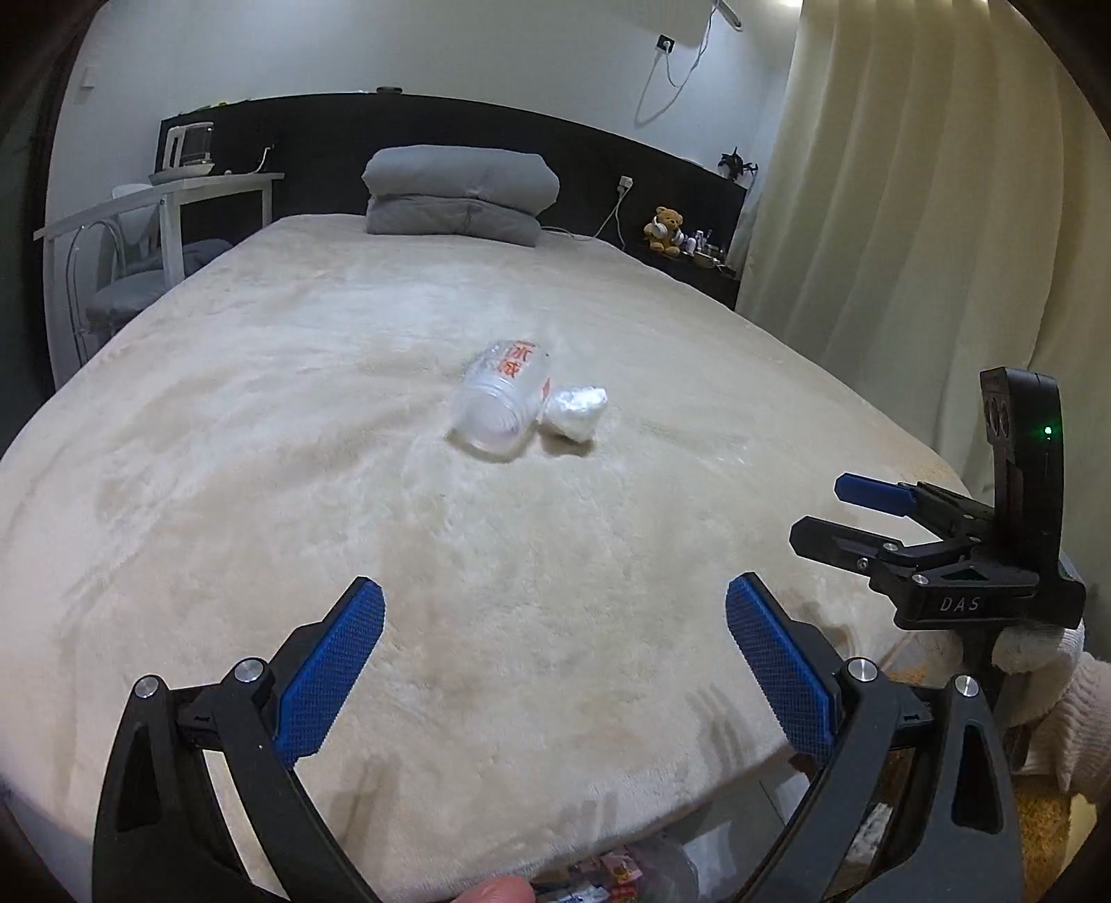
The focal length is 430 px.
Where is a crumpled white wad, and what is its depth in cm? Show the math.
Location: (575, 412)
Endpoints: (562, 437), (584, 387)
Span in pixels = √((584 - 562)² + (437 - 387)²) = 55 px
Actual span ≈ 4.6 cm
Distance = focal length × actual span / span in pixels = 430 × 4.6 / 55 = 36.0 cm
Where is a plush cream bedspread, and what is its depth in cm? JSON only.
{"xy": [348, 431], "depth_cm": 29.9}
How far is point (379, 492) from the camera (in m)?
0.266
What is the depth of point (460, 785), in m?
0.153
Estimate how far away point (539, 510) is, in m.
0.292
